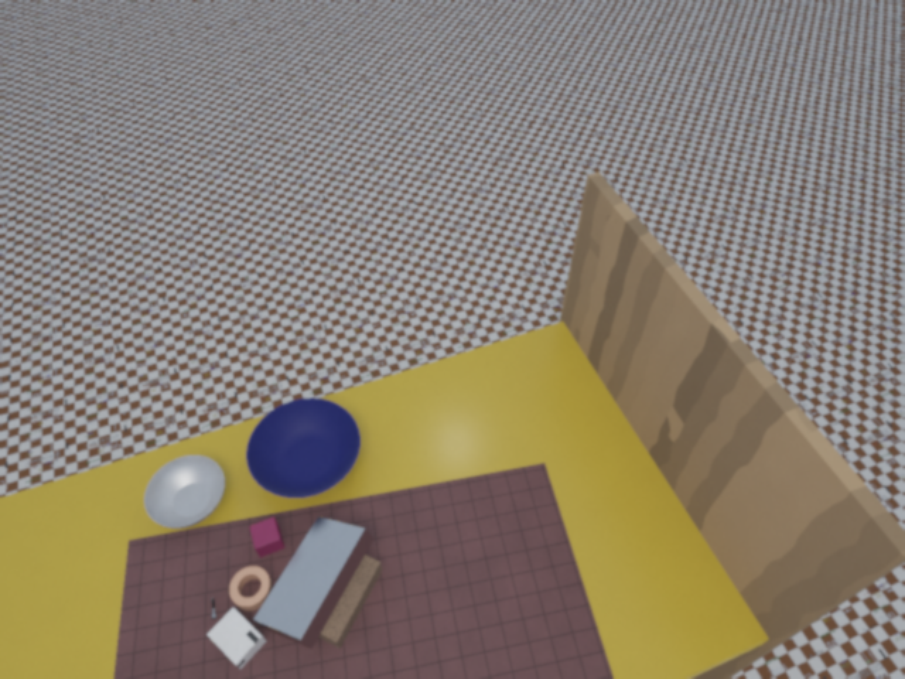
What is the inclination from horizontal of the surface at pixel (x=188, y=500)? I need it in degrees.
0°
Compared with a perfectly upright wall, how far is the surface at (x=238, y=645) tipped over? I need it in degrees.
89°
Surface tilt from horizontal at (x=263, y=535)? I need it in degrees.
1°
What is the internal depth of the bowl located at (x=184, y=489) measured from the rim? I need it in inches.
1.3 inches
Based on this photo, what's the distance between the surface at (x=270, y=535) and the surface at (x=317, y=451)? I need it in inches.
6.3 inches
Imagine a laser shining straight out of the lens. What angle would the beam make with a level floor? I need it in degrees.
51°
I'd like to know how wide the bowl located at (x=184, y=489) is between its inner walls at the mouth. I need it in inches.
4.5 inches
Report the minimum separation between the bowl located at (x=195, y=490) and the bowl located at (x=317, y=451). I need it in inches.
1.6 inches
